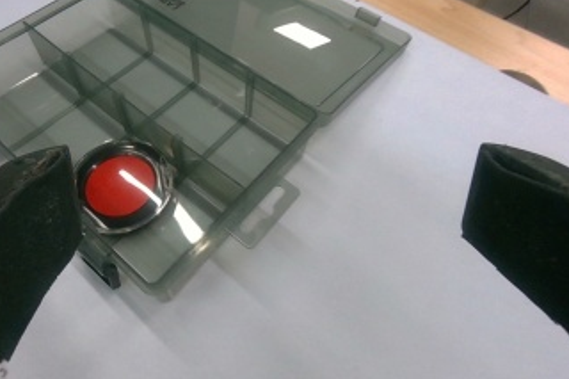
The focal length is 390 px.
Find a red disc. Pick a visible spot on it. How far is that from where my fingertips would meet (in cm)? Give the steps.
Where the fingertips would meet: pixel (273, 187), depth ≈ 11.2 cm
Red disc: pixel (120, 187), depth ≈ 22.5 cm
Forward = object depth - fingertip depth = 22.5 - 11.2 = 11.3 cm
Right of the fingertips ≈ -8.0 cm
Down from the fingertips ≈ 0.7 cm
Straight-line distance = sqrt(forward^2 + right^2 + down^2) = sqrt(11.3^2 + (-8.0)^2 + 0.7^2) = 13.9 cm
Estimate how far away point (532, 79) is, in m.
0.329
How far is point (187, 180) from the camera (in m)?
0.237
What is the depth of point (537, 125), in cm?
27.3
